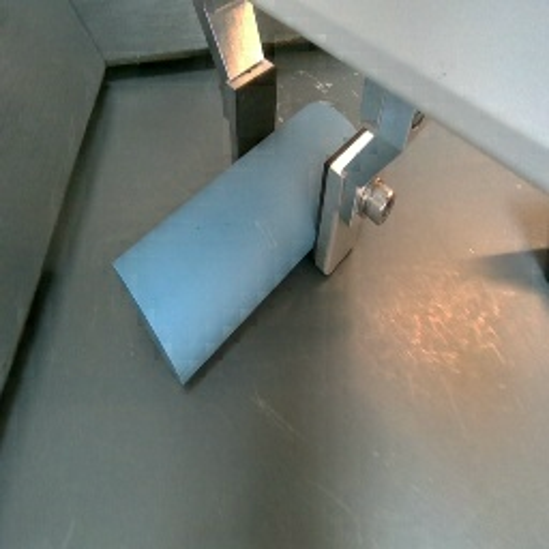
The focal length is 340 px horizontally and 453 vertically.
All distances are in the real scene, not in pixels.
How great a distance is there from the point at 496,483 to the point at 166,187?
0.16 m

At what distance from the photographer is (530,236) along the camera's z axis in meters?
0.14

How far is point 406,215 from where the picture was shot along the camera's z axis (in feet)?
0.50

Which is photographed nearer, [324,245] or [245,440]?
[245,440]

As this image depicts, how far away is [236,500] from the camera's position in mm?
101

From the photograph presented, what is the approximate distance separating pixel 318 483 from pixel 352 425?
18 millimetres

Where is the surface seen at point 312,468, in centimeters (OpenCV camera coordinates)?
(1.4, 4.5, 10.4)

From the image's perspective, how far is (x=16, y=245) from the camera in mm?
131

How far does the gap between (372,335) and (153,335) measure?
3.10 inches

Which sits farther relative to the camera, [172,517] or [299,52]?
[299,52]

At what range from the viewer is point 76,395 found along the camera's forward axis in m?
0.12

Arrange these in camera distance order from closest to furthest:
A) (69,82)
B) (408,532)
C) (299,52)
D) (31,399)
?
1. (408,532)
2. (31,399)
3. (69,82)
4. (299,52)

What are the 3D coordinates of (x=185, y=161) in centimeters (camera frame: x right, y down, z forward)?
(-4.3, -4.5, 17.6)

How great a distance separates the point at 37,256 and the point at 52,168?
38 mm

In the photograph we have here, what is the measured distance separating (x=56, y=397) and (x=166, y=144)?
0.362 ft

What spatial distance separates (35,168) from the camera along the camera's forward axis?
0.15 meters

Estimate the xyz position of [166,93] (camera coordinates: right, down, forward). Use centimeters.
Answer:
(-6.3, -8.6, 20.8)

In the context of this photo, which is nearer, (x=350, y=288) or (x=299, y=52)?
(x=350, y=288)

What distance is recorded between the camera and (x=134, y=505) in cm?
10.1

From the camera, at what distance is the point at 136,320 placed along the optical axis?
13.2 centimetres

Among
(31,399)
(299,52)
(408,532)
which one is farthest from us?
(299,52)

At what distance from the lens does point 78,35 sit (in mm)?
200

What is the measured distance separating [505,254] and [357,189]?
0.07 m
